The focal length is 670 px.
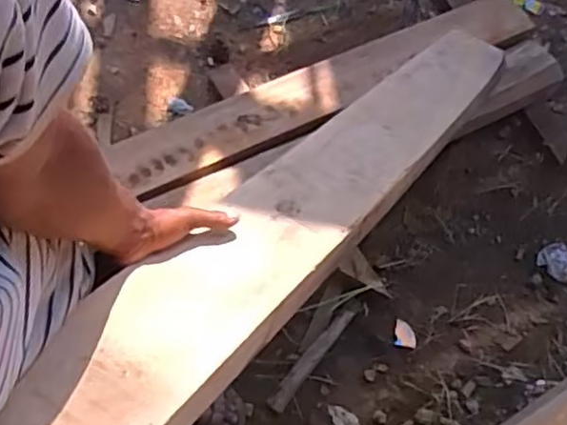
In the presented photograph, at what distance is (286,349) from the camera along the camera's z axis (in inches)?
53.56

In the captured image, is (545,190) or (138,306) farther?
(545,190)

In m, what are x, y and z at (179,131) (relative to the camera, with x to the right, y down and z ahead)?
(-0.228, -0.179, 1.509)

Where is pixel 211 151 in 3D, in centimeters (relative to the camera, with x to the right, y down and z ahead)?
(-15.5, -13.2, 147.0)

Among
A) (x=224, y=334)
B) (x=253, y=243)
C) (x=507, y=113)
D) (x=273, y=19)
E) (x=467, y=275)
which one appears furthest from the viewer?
(x=273, y=19)

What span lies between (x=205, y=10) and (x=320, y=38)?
318 mm

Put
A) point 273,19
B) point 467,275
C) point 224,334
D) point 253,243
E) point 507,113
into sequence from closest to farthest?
point 224,334 < point 253,243 < point 467,275 < point 507,113 < point 273,19

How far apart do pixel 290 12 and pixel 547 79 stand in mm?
668

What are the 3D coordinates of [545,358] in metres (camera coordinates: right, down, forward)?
(0.544, 0.304, 1.362)

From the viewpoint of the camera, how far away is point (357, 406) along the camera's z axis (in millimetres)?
1321

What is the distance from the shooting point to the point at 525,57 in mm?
1589

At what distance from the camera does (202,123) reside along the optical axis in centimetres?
151.4

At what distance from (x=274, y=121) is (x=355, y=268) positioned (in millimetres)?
376

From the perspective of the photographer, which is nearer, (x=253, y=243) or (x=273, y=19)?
(x=253, y=243)

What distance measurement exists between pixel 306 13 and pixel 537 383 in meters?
1.062

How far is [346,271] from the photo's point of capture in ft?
4.577

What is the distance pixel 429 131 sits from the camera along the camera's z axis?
41.74 inches

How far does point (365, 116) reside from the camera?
3.454 ft

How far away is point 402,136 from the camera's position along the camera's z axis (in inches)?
40.50

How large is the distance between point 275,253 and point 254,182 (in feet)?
0.431

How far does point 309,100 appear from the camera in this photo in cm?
153.9

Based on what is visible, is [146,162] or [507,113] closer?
[146,162]

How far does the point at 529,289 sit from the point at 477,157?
0.337 m
